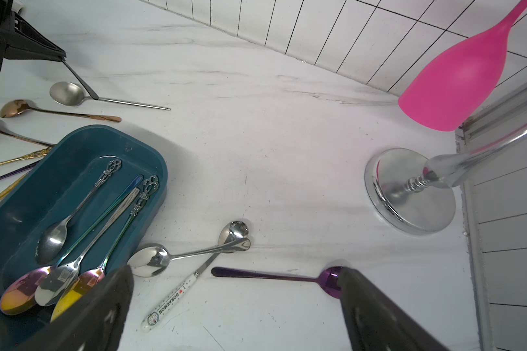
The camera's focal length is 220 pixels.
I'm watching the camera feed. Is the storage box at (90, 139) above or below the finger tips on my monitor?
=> In the photo, the storage box at (90, 139) is above the finger tips.
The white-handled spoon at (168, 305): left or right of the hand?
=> Pretty sure it's left.
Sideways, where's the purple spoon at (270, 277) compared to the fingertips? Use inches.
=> Something like 1.9in right.
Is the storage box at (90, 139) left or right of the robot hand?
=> Pretty sure it's left.
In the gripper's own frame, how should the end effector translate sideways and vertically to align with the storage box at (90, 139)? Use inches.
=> It's 9.1in left and 1.7in down.
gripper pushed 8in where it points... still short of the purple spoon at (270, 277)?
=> No.
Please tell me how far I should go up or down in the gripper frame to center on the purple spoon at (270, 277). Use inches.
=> Move 7.7in down.
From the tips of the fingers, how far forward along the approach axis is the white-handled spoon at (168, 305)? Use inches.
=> Close to 4.4in.
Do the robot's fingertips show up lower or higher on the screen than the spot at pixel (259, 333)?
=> The robot's fingertips are higher in the image.
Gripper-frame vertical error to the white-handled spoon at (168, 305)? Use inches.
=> Move the gripper 8.0in down.
